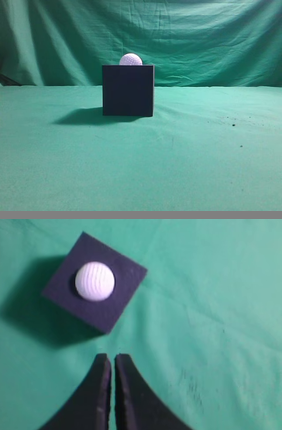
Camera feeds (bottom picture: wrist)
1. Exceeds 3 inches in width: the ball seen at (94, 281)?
no
